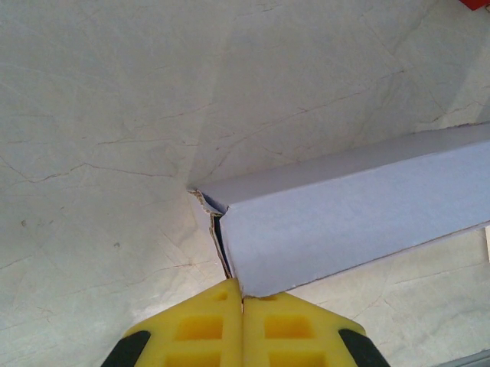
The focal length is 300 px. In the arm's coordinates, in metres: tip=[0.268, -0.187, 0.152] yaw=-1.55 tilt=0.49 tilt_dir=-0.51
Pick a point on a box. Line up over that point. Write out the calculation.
Box: at (289, 225)
Spot straight below the gripper: (195, 225)
Error right in the picture: about 0.014 m
Error up in the picture: about 0.022 m
Picture right, in the arm's axes = (cos(yaw), sin(yaw)) = (cos(-1.55), sin(-1.55)) = (0.021, -1.000)
Picture up, in the arm's axes = (-sin(yaw), cos(yaw)) = (1.000, 0.021)
Move = error right * picture right + error up * picture up = 0.014 * (0.021, -1.000) + 0.022 * (1.000, 0.021) = (0.022, -0.014) m
Goal = tip + move = (0.268, -0.187) + (0.022, -0.014) = (0.290, -0.201) m
Length of the move = sqrt(0.022^2 + (-0.014)^2) = 0.026 m
Lined up to begin with (within 0.02 m)? 0.026 >= 0.02, so no
